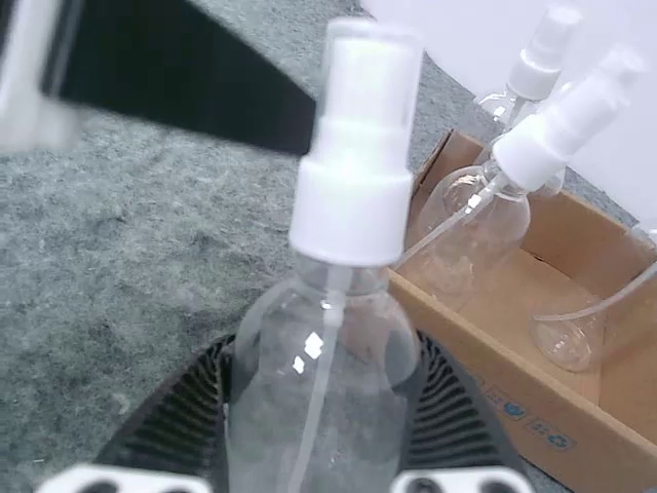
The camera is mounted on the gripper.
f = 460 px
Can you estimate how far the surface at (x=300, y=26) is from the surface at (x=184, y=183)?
It comes to 8.8 in.
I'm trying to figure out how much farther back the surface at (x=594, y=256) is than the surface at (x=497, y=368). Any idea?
Depth difference is 3.9 in.
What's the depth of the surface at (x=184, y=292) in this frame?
About 8.3 in.
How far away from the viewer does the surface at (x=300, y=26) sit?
It's about 15.8 in away.
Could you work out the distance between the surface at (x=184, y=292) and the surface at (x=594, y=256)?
Around 9.7 in.
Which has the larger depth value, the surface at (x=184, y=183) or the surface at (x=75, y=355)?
My answer is the surface at (x=184, y=183).
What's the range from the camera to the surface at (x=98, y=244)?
Close to 8.3 in.
